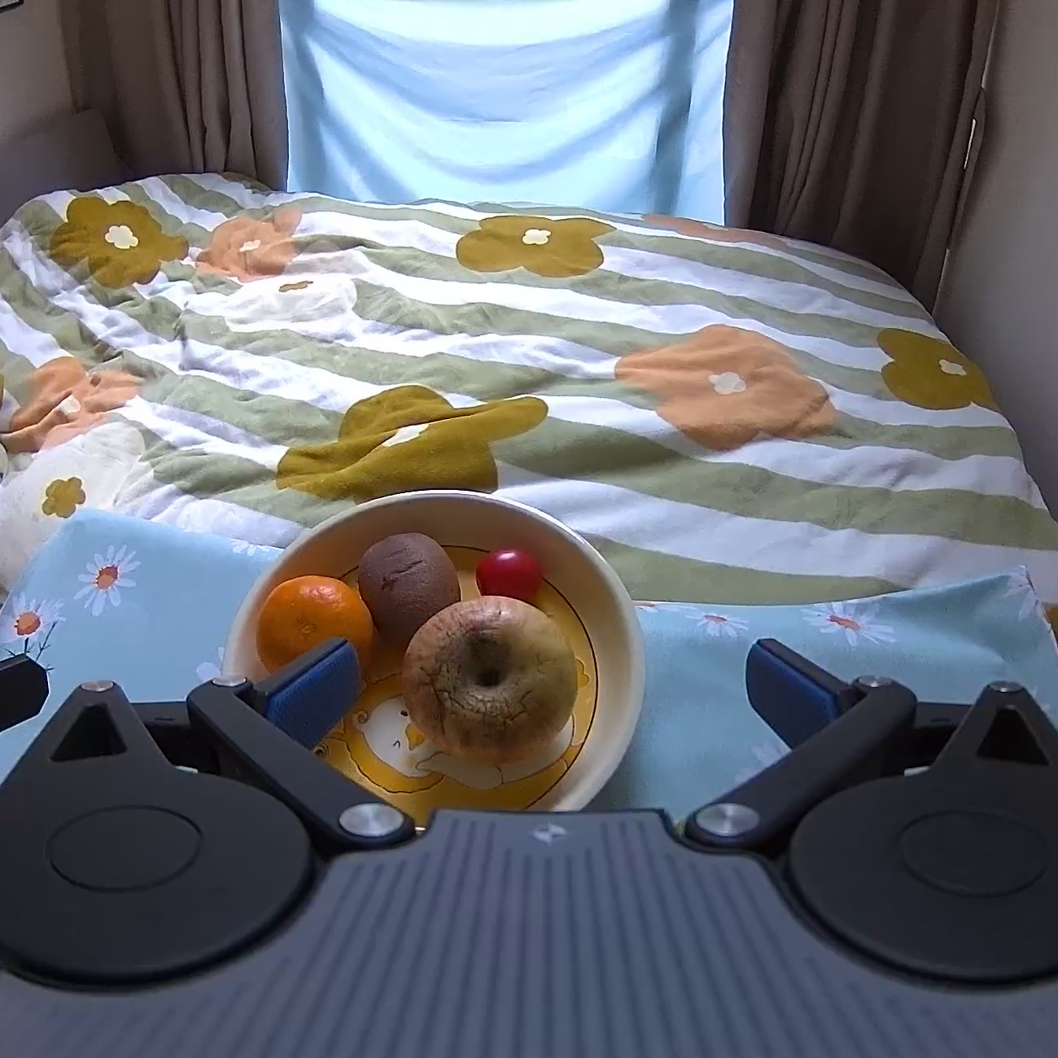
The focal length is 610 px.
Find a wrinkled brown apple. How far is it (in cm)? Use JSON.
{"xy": [490, 678], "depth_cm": 23.1}
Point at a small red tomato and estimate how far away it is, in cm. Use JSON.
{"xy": [509, 572], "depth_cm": 30.8}
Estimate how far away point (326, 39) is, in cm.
111.6
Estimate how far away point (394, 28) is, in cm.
110.2
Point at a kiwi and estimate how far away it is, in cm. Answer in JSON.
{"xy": [408, 582], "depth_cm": 28.6}
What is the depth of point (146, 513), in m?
0.60
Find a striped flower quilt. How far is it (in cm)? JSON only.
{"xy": [460, 325], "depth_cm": 85.2}
